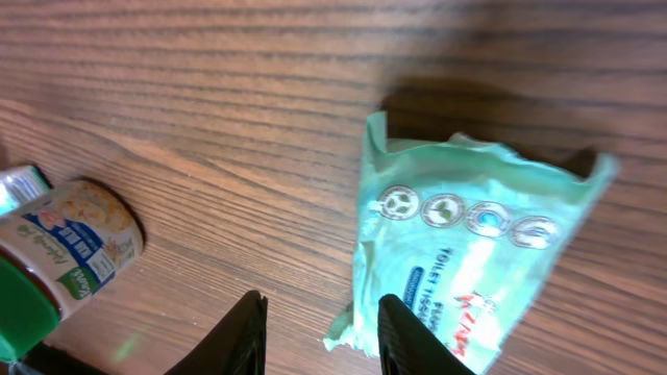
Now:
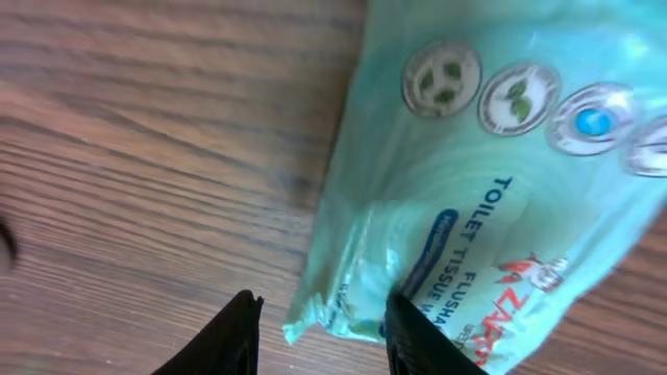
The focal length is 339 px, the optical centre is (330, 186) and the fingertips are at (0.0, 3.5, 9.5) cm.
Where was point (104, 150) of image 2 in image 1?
[199, 181]
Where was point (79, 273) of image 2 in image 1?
[181, 257]
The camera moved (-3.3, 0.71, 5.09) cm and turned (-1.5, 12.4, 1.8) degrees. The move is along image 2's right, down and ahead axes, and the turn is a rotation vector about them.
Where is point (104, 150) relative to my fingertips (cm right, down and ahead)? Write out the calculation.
In image 1: (199, 181)
Lens distortion: small
Corrected for the turn = (199, 181) rotated by (1.5, -12.4, -1.8) degrees = (105, 177)
Parallax in y = 177 - 150 = 27 px
Pixels from centre = 177 - 186 = -9 px
Depth = (focal length × move down - pixels from centre × move ahead) / parallax = (339 × 0.71 - (-9) × 5.09) / 27 = (240.69 - (-45.81)) / 27 = 286.5 / 27 = 10.6 cm
Right of the camera = (x - centre x) × depth / focal length = (104 - 330) × 10.6 / 339 = -7.1 cm
Down from the camera = (y - centre y) × depth / focal length = (150 - 186) × 10.6 / 339 = -1.1 cm
Offset = (right, down, depth) - fingertips = (-7.1, -1.1, 10.6) - (0.0, 3.5, 9.5) = (-7.1, -4.6, 1.1) cm
Between the fingers? no
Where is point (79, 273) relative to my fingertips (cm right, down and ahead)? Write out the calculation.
In image 1: (181, 257)
Lens distortion: small
Corrected for the turn = (181, 257) rotated by (1.5, -12.4, -1.8) degrees = (86, 263)
Parallax in y = 263 - 273 = -10 px
Pixels from centre = 263 - 186 = 77 px
Depth = (focal length × move down - pixels from centre × move ahead) / parallax = (339 × 0.71 - 77 × 5.09) / (-10) = (240.69 - 391.93) / (-10) = -151.24 / (-10) = 15.1 cm
Right of the camera = (x - centre x) × depth / focal length = (79 - 330) × 15.1 / 339 = -11.2 cm
Down from the camera = (y - centre y) × depth / focal length = (273 - 186) × 15.1 / 339 = 3.9 cm
Offset = (right, down, depth) - fingertips = (-11.2, 3.9, 15.1) - (0.0, 3.5, 9.5) = (-11.2, 0.4, 5.6) cm
Between the fingers? no
